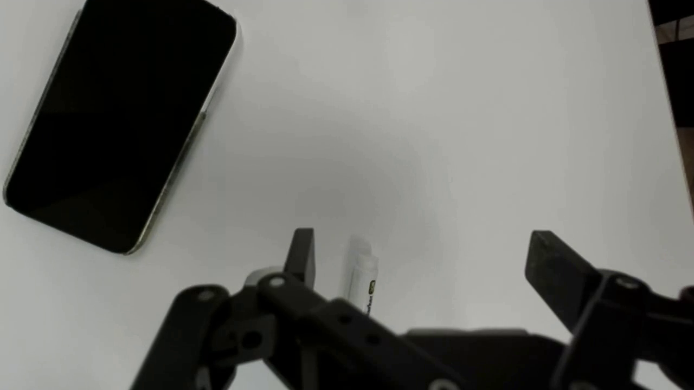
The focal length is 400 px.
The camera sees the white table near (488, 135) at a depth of 25cm.
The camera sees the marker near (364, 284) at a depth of 25cm.
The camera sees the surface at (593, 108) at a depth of 25cm.
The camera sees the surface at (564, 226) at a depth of 26cm.
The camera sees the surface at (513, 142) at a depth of 25cm.
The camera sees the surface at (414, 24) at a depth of 23cm.
